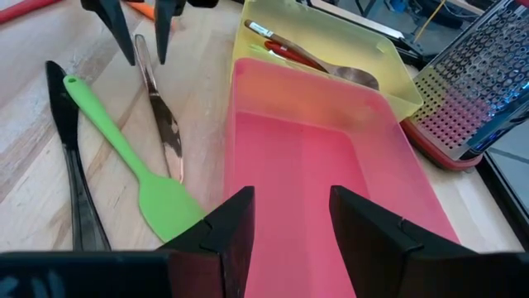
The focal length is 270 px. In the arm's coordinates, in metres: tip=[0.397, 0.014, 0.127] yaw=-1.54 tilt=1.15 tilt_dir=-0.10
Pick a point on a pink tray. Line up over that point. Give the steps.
Pink tray: pixel (331, 165)
Where the gripper would land: (228, 290)
Offset right in the image ≈ 0.107 m
Offset up in the image ≈ 0.145 m
Image right, in the arm's axes = (cos(yaw), sin(yaw)) = (cos(-1.54), sin(-1.54)) = (0.031, -1.000)
Image up, in the arm's axes = (-sin(yaw), cos(yaw)) = (1.000, 0.031)
Move = offset right × image right + offset up × image up = 0.107 × (0.031, -1.000) + 0.145 × (1.000, 0.031) = (0.148, -0.103) m
New position = tip + move = (0.397, 0.014) + (0.148, -0.103) = (0.545, -0.089) m
Distance to move = √(0.148² + (-0.103)²) = 0.180 m
Already lined up (within 0.02 m)? 0.180 ≥ 0.02, so no
